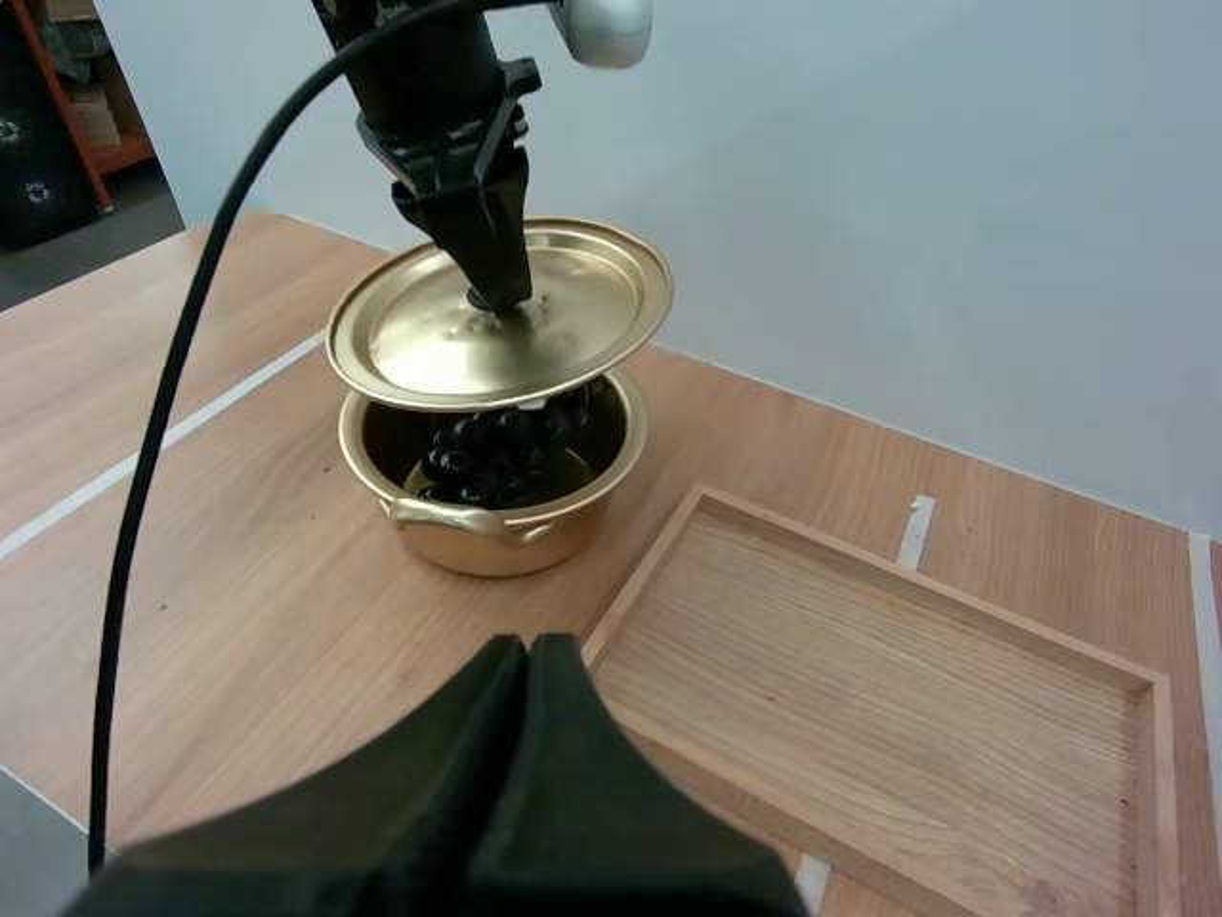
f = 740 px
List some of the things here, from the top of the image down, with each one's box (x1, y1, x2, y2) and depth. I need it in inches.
cardboard box: [65, 84, 122, 147], 85.4 in
gold metal pot: [340, 369, 647, 577], 16.5 in
black round object: [544, 401, 577, 451], 16.2 in
black round object: [495, 409, 535, 445], 15.7 in
black round object: [449, 416, 487, 449], 15.9 in
black round object: [519, 443, 552, 474], 16.1 in
black round object: [422, 447, 477, 483], 15.7 in
black round object: [502, 470, 527, 502], 15.9 in
black round object: [468, 470, 504, 502], 15.7 in
black round object: [458, 480, 498, 508], 15.5 in
wooden tray: [584, 487, 1178, 917], 13.6 in

